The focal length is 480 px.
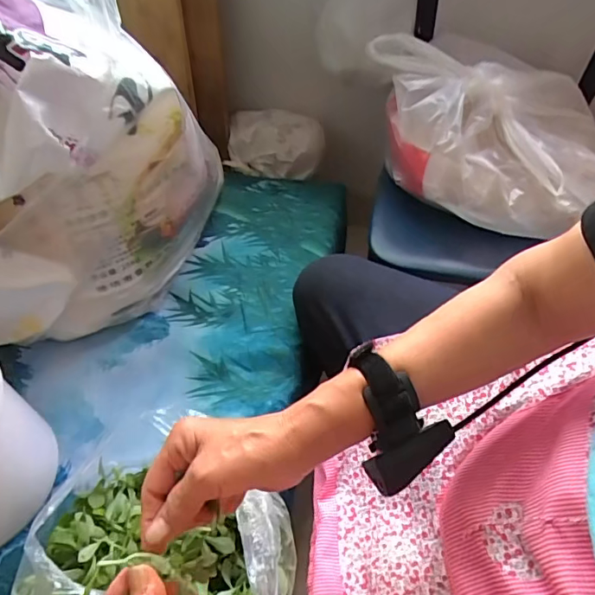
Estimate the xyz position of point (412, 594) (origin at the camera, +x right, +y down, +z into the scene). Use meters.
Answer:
(0.093, 0.240, 0.390)

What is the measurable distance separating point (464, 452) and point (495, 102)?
516 millimetres

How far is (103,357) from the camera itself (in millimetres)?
645

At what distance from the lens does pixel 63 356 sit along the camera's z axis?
0.648 metres

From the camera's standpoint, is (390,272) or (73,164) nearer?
(73,164)

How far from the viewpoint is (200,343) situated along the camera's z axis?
656 millimetres

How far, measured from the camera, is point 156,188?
583mm

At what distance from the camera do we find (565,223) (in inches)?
26.16

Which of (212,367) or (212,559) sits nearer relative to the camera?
(212,559)

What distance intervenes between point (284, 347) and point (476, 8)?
686 mm

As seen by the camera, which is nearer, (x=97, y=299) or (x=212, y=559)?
(x=212, y=559)

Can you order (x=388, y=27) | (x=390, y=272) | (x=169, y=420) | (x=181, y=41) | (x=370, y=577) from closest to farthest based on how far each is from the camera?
(x=370, y=577)
(x=169, y=420)
(x=390, y=272)
(x=388, y=27)
(x=181, y=41)

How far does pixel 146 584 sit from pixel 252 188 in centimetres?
64.2

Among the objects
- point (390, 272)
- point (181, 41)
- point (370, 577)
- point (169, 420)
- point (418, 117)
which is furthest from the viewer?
point (181, 41)

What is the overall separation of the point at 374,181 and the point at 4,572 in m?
1.049

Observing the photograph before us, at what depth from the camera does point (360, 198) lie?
1.261 m

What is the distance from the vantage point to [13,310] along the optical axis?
54.1 centimetres

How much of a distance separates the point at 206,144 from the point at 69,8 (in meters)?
0.247

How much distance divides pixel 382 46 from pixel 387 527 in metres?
0.645

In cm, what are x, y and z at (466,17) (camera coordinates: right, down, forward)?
(29.5, -48.7, 84.0)

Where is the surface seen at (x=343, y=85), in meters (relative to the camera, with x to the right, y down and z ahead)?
(0.081, -0.373, 0.849)

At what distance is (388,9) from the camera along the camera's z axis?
839 mm

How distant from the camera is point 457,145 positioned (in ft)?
2.181
